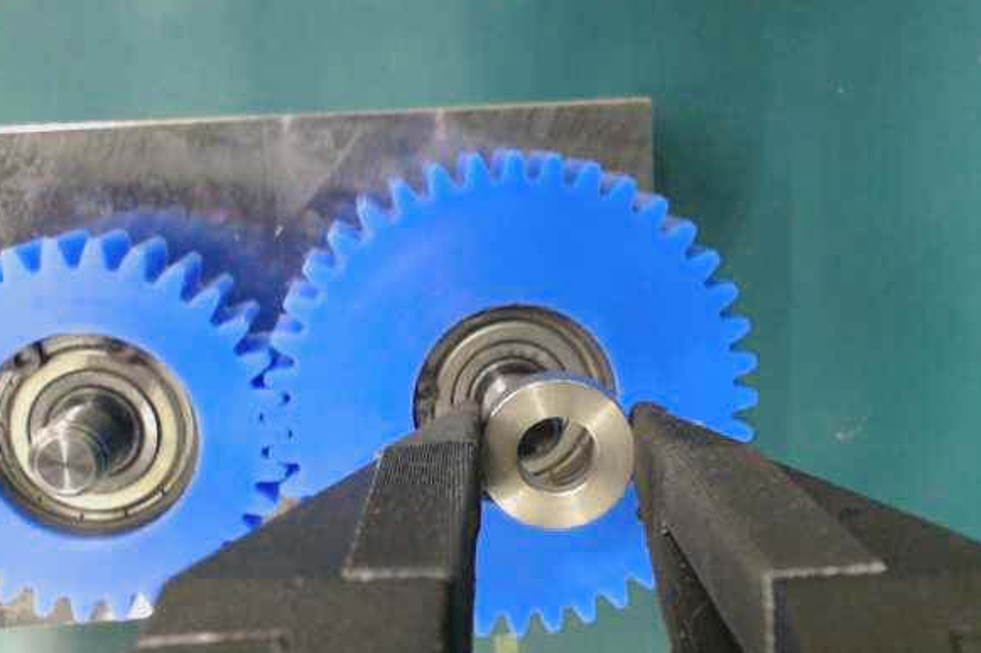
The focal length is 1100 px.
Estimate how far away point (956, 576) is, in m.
0.09
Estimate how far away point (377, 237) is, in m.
0.17
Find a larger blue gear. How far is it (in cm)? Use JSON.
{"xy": [554, 233], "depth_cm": 17.5}
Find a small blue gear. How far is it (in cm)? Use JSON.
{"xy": [71, 284], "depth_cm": 17.0}
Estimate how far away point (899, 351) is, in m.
0.25
